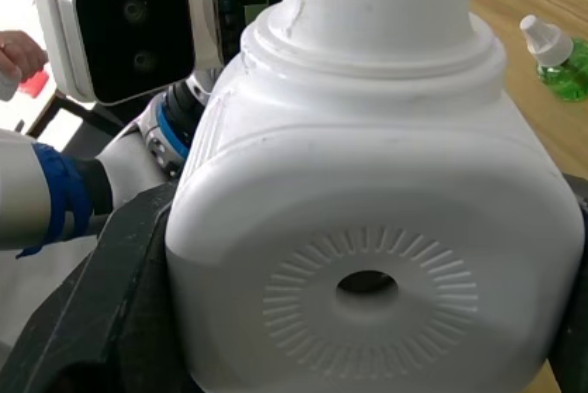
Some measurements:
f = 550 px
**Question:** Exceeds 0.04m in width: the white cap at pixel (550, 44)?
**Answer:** no

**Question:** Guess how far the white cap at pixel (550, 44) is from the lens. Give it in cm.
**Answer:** 40.1cm

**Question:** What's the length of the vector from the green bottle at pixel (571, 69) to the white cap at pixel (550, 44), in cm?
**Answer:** 2.7cm

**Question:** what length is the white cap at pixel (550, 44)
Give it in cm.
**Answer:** 4.5cm

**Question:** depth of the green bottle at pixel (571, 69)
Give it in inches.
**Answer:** 16.1in

